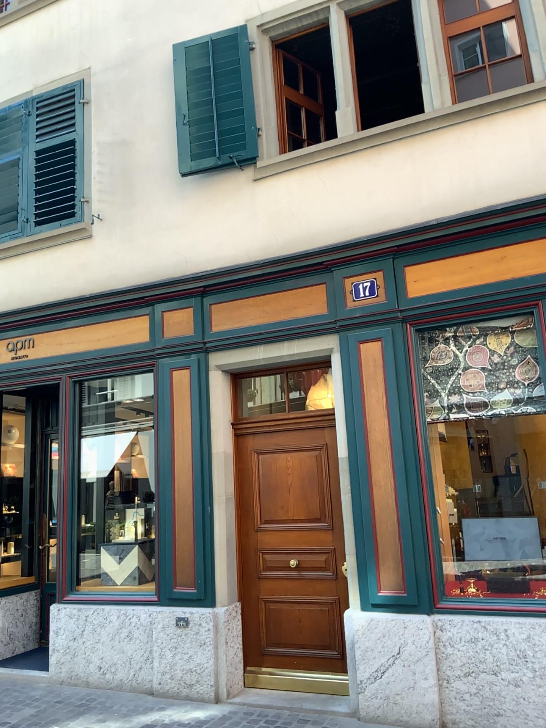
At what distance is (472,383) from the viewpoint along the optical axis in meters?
4.53

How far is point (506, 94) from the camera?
4.55 meters

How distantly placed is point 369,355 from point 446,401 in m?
0.67

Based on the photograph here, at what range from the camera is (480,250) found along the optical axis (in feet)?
14.6

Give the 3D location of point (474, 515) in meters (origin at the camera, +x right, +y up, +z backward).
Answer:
(1.53, -1.17, -4.64)

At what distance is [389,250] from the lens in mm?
4715

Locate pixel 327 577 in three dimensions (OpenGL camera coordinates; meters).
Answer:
(0.43, -1.73, -4.89)

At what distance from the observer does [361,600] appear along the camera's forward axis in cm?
441

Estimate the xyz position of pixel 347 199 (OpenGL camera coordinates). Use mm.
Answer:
(597, 1334, -4980)

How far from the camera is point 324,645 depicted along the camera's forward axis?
4824 millimetres

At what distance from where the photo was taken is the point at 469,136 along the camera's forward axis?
464 centimetres

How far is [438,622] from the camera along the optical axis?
4168mm

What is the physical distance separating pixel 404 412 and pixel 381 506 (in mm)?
713

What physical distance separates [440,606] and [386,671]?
595mm

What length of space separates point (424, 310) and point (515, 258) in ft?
2.39

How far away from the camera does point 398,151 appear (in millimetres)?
4863
